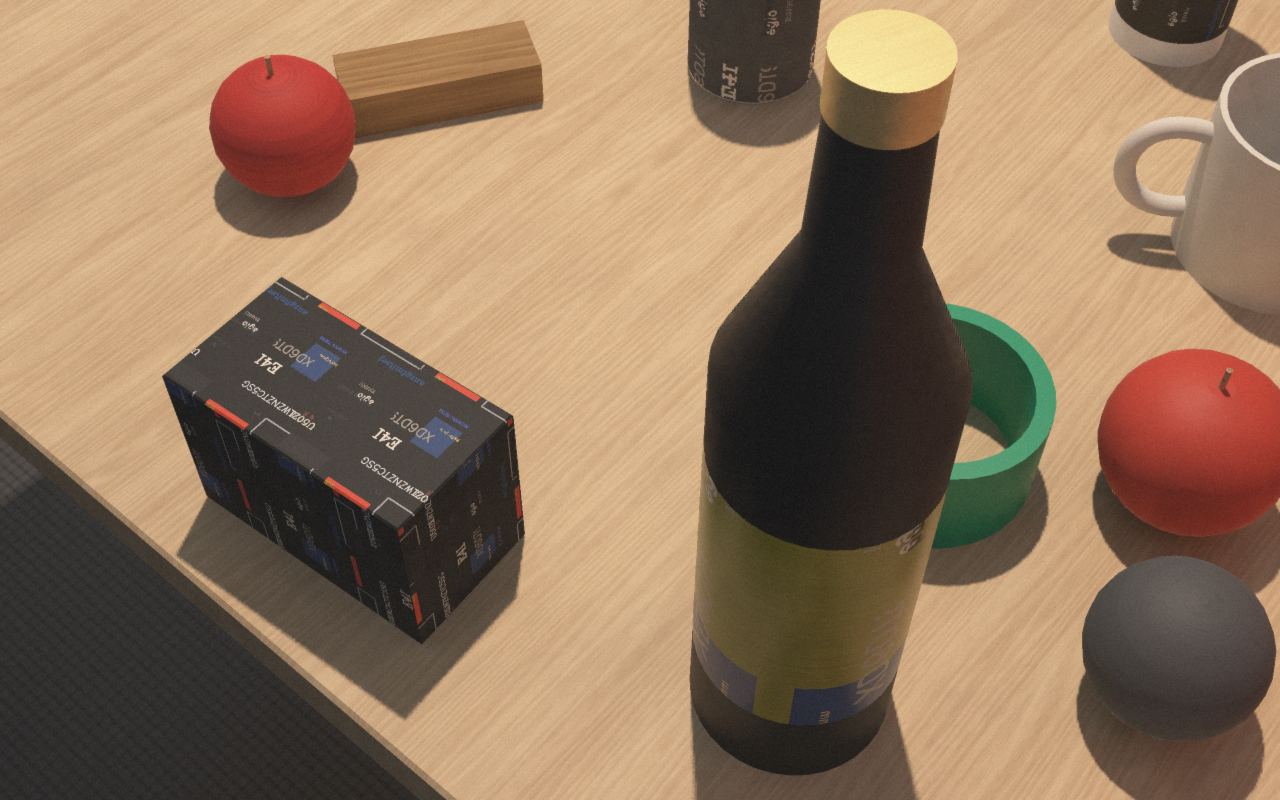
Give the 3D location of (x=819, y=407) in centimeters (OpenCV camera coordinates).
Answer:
(4.8, 0.2, 41.2)

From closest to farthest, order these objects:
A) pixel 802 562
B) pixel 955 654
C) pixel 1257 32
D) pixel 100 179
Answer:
pixel 802 562
pixel 955 654
pixel 100 179
pixel 1257 32

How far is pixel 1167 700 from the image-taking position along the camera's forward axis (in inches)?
21.03

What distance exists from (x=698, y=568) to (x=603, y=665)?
9.6 cm

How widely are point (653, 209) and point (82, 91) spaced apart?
0.309 metres

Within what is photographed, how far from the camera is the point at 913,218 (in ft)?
1.249

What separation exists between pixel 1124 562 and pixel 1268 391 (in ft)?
0.288

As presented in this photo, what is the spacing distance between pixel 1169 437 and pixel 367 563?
0.307m

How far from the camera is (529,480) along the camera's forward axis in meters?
0.649

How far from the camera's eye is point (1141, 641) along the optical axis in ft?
1.761

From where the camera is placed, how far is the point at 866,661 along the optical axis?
1.667 ft

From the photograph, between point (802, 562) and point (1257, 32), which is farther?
point (1257, 32)

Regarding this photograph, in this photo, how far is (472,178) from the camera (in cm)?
76.3

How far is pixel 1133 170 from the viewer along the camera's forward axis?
2.324 ft

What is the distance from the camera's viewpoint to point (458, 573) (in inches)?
23.45

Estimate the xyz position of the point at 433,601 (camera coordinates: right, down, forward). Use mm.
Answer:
(-79, 77, 589)

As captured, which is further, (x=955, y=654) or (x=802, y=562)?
(x=955, y=654)
